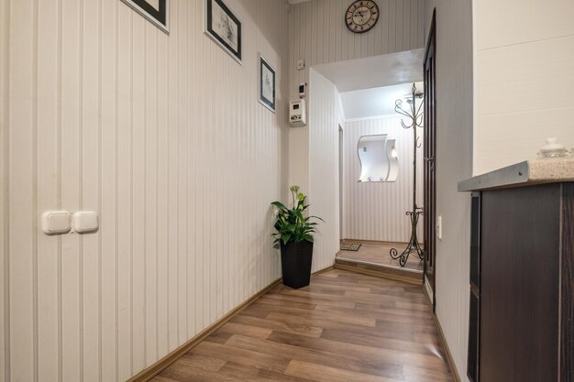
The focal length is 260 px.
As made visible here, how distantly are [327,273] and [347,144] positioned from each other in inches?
123

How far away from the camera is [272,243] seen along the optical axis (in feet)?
9.14

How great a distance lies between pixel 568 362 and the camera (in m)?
0.43

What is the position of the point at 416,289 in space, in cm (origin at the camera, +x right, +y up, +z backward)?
(140, -106, -275)

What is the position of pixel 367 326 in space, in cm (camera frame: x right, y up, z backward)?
(60, -102, -191)

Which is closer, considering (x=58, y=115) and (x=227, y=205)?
(x=58, y=115)

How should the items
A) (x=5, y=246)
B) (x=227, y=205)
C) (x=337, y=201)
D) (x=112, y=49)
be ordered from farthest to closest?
1. (x=337, y=201)
2. (x=227, y=205)
3. (x=112, y=49)
4. (x=5, y=246)

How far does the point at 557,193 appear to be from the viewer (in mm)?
470

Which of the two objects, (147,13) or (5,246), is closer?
(5,246)

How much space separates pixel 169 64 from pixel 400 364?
86.6 inches

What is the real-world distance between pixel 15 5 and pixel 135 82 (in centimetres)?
46

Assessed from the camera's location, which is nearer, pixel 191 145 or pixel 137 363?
pixel 137 363

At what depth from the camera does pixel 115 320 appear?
1.19 meters

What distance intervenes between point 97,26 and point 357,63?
2635mm

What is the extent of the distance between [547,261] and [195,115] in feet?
5.77

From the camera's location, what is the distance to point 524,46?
0.97 metres

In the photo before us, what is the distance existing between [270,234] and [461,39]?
2180 millimetres

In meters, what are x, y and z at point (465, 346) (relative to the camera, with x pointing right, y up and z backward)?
(0.82, -0.71, -1.17)

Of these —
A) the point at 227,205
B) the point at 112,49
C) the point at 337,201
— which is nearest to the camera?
the point at 112,49

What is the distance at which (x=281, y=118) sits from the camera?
3037mm

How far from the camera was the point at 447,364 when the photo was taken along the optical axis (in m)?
1.47

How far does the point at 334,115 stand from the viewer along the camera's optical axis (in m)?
3.65

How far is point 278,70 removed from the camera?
295 centimetres
